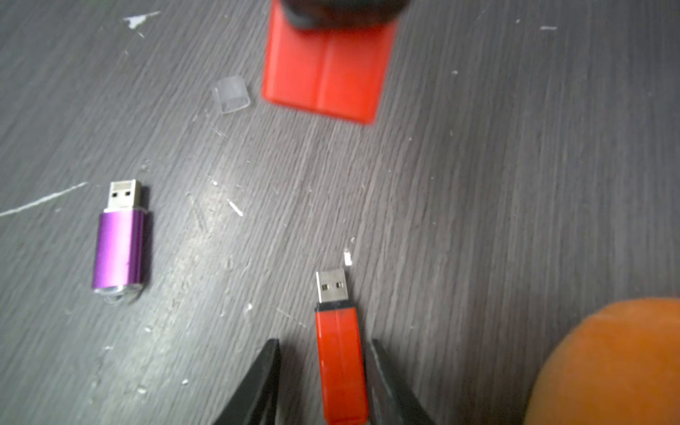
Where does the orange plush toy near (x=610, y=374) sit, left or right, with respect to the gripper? Right
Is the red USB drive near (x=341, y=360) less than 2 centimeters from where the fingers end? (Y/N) Y
